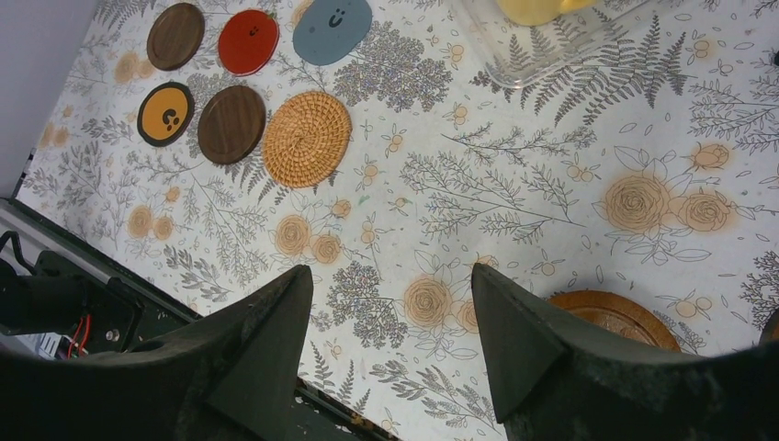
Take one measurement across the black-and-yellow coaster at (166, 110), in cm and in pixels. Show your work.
True span ≈ 8.1 cm
Edges: (150, 144), (180, 84)
Apparent span = √((180 − 150)² + (144 − 84)²) = 67 px
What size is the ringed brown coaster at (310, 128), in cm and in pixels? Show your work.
True span ≈ 10.0 cm
Edges: (290, 187), (322, 92)
Apparent span = √((322 − 290)² + (187 − 92)²) = 100 px
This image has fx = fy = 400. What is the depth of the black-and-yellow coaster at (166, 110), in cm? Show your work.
Depth = focal length × true span / apparent span = 400 × 8.1 / 67 = 48.4 cm
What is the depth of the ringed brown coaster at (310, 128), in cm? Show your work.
Depth = focal length × true span / apparent span = 400 × 10.0 / 100 = 40.0 cm
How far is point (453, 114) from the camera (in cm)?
34.5
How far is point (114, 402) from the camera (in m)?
0.049
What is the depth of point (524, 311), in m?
0.094
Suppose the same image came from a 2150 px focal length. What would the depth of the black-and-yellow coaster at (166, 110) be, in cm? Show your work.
Depth = focal length × true span / apparent span = 2150 × 8.1 / 67 = 259.9 cm
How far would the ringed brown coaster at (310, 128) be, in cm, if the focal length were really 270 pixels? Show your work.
Depth = focal length × true span / apparent span = 270 × 10.0 / 100 = 27.0 cm
